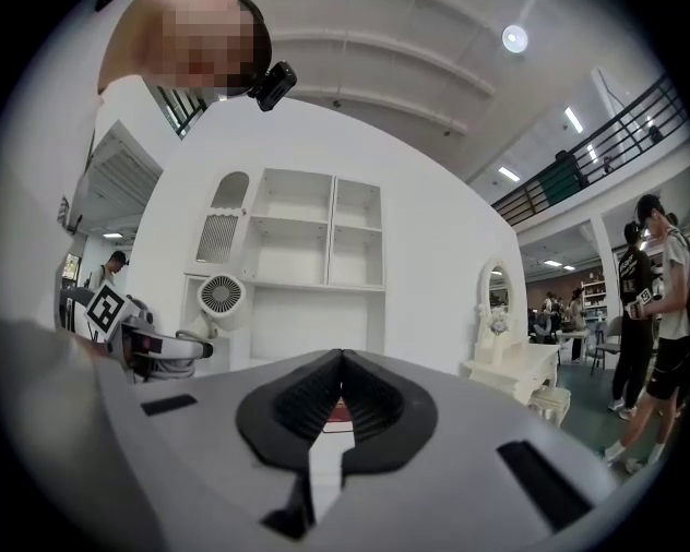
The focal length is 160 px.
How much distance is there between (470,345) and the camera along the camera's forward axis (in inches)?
42.26

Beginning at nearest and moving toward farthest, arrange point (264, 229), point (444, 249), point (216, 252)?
point (216, 252) < point (264, 229) < point (444, 249)

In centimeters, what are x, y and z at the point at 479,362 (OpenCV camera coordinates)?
(98.7, 64.2, 93.3)

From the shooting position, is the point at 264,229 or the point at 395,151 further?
the point at 395,151

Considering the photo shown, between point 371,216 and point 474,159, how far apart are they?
17.034 feet

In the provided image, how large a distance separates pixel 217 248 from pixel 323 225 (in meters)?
0.533

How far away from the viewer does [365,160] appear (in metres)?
1.203

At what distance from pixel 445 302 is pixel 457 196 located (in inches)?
41.57

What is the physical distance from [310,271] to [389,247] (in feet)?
1.773

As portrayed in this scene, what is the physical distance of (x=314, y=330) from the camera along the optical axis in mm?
943

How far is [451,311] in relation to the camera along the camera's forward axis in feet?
3.567

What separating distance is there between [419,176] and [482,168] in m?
4.348

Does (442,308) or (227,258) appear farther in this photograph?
(442,308)

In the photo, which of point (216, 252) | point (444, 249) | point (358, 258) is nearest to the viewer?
point (216, 252)

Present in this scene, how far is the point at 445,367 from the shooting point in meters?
1.006

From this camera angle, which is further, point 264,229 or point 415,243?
point 415,243

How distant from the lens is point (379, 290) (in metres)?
0.791

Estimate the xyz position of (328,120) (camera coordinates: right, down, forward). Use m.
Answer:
(-0.169, -1.546, 1.266)

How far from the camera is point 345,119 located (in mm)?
1312

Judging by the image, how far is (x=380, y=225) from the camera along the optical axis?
34.24 inches

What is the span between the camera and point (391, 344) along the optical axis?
0.967 m

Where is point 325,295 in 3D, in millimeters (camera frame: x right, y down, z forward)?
(-116, 116, 991)

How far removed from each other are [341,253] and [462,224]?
1.146 m
